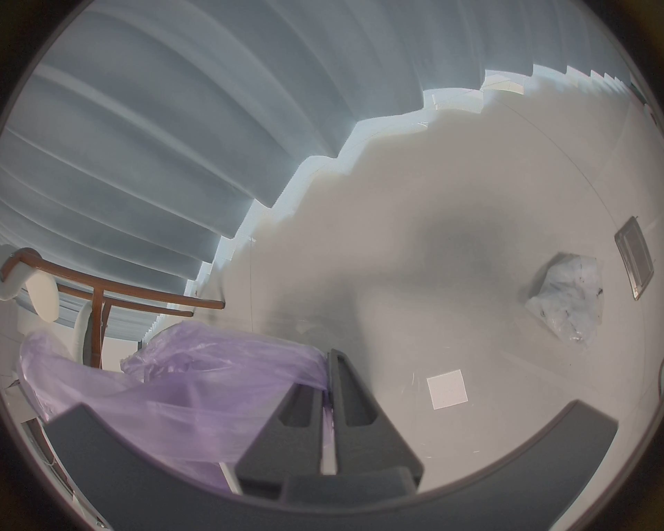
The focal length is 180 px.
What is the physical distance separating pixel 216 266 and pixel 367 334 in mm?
612

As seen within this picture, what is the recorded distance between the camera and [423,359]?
0.20 meters

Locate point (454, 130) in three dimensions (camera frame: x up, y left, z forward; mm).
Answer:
(265, -242, 255)

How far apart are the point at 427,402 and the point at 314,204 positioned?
41.8 cm

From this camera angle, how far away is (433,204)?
0.826ft

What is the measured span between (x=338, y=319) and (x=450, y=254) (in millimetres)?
198

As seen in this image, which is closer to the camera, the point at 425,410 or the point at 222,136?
the point at 425,410

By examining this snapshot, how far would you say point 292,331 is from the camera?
0.34 meters

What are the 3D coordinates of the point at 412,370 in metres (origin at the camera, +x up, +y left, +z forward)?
(-0.141, -0.110, 0.208)

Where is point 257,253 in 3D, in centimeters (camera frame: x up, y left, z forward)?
(3.5, 20.4, 47.9)

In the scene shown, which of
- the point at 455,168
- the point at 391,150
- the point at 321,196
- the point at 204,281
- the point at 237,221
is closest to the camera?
the point at 455,168

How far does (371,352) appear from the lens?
0.25m

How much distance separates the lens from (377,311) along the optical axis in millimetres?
259

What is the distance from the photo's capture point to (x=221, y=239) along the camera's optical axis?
1.945ft

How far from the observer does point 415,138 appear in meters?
0.30

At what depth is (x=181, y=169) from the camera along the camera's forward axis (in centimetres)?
32.3

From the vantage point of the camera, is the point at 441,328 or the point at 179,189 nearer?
the point at 441,328

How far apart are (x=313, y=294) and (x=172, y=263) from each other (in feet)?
2.03

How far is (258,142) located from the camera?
0.33 m

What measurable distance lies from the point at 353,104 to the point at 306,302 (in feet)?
1.36

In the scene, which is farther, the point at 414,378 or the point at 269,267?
the point at 269,267

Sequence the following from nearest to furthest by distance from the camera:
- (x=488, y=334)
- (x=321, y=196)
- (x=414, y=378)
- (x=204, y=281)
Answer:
(x=488, y=334)
(x=414, y=378)
(x=321, y=196)
(x=204, y=281)

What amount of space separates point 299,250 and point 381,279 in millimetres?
192
